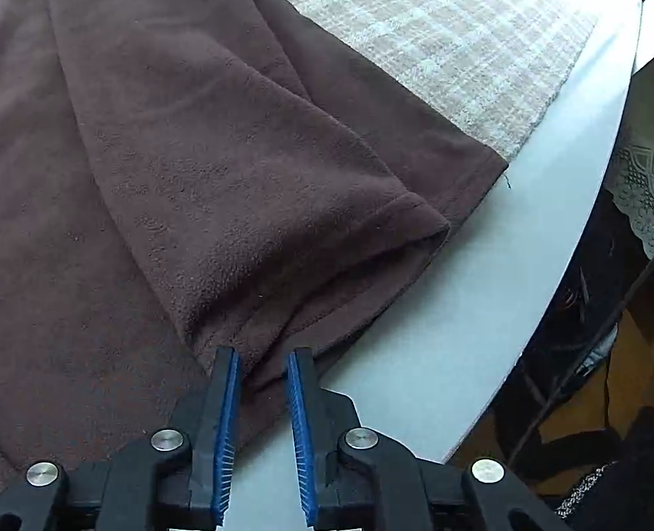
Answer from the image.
Quick one: pixel (x=126, y=472) nearer the lens than pixel (x=120, y=408)?
yes
Ranking pixel (x=120, y=9) and pixel (x=132, y=265) by distance from the camera, which comes out farther?
pixel (x=120, y=9)
Given 300 mm, is pixel (x=344, y=342) nearer the camera than that?
yes
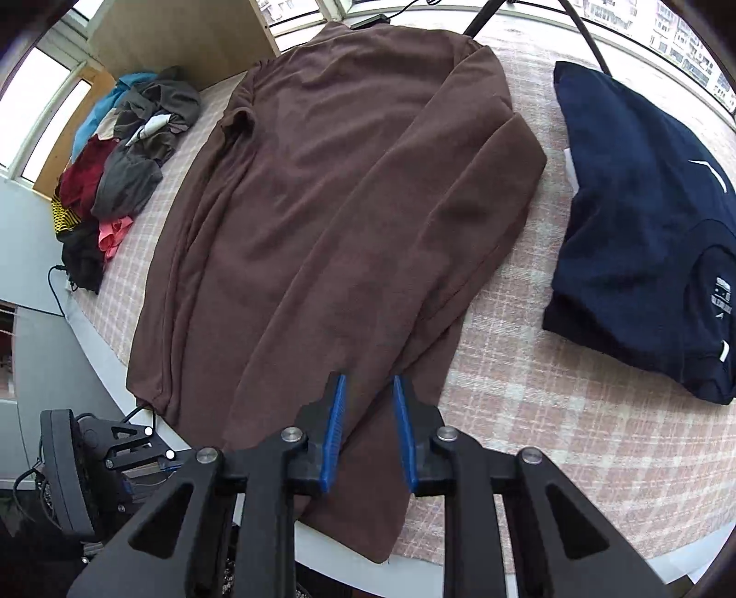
Quick one: pixel (x=457, y=383) nearer the lens than pixel (x=365, y=181)?
yes
Ranking pixel (x=542, y=227) and pixel (x=239, y=299) by distance from the camera, which comes out farther?
pixel (x=239, y=299)
Given 200 mm, is pixel (x=405, y=428) nearer the camera than that?
yes
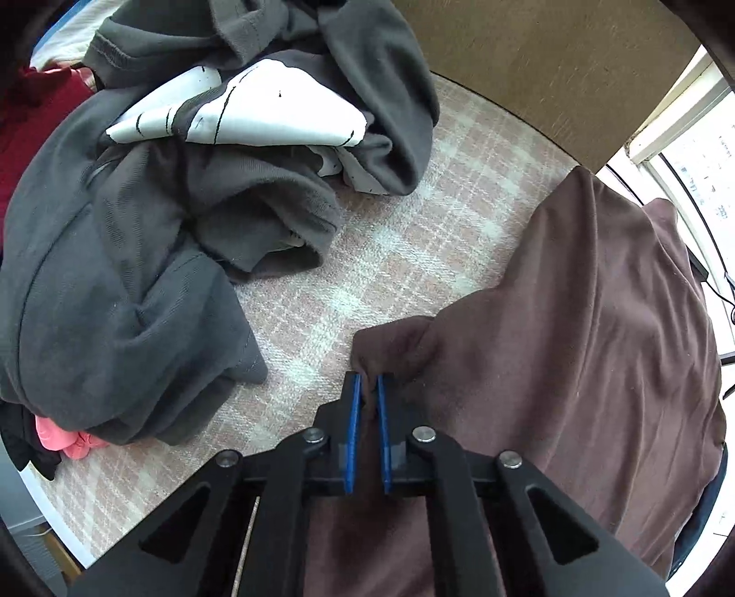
Quick one: pixel (x=491, y=290) nearer the lens than pixel (x=311, y=172)?
no
Ranking pixel (x=241, y=298) and pixel (x=301, y=109) by distance from the camera, which comes out farther?
pixel (x=241, y=298)
Given 200 mm, is pixel (x=230, y=132) nearer the camera than that?
yes
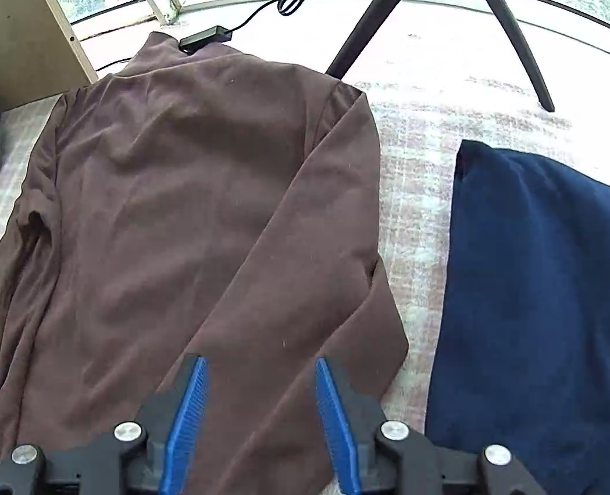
Quick one: pixel (x=310, y=114) nearer the lens than pixel (x=174, y=435)?
no
Ranking pixel (x=112, y=158) and pixel (x=17, y=376) by distance from the camera, which comes out farther?
pixel (x=112, y=158)
Given 500 mm, is pixel (x=125, y=395) nearer the camera than that?
yes
